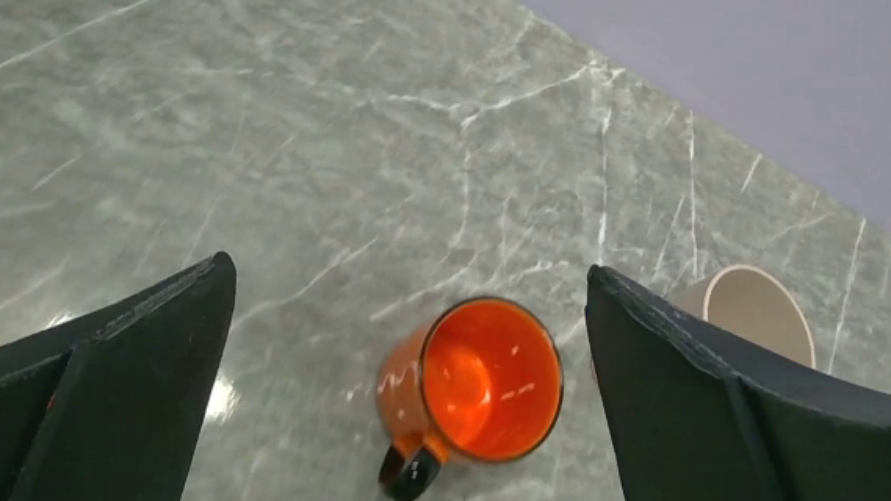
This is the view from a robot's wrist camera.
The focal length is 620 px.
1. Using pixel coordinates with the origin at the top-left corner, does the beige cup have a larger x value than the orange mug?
yes
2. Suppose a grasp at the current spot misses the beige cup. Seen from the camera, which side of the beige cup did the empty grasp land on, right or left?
left
